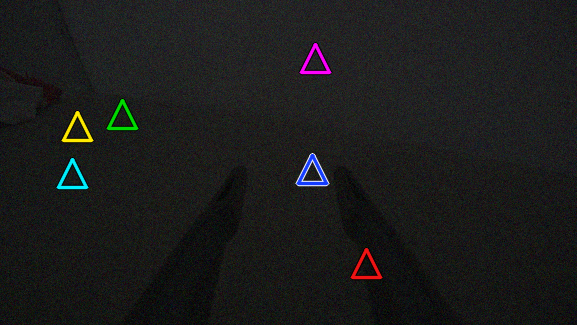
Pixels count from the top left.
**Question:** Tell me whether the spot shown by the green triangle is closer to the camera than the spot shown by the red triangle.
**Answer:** No

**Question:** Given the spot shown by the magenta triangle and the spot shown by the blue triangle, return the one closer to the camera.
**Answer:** The spot shown by the blue triangle

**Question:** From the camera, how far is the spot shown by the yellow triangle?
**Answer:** 11.1 inches

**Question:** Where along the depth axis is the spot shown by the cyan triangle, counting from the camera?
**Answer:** 7.6 inches

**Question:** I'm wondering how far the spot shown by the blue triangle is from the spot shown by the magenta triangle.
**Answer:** 12.7 inches

